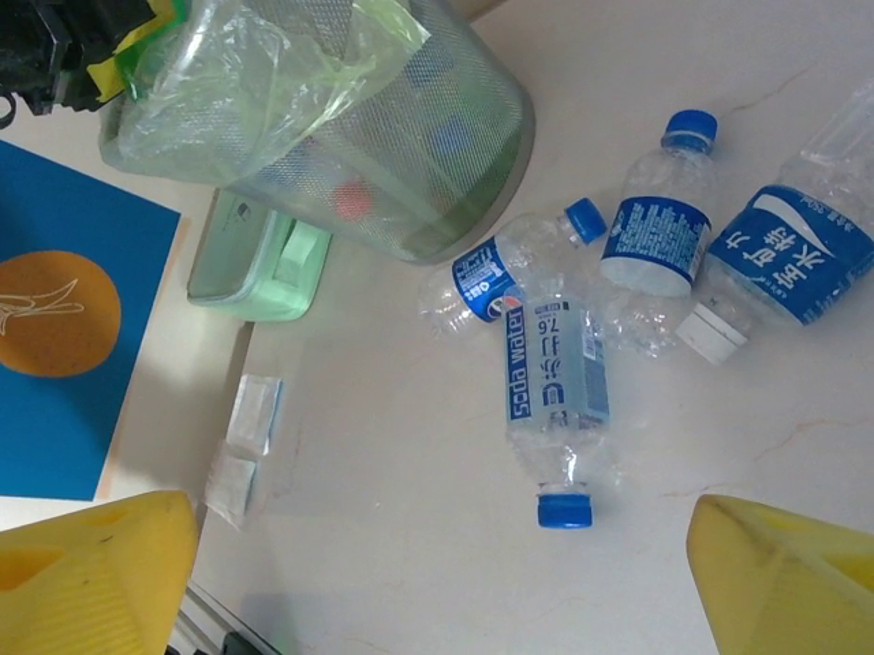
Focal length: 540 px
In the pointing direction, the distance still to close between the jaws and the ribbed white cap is 179 millimetres.
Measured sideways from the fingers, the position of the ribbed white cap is 144 millimetres right.
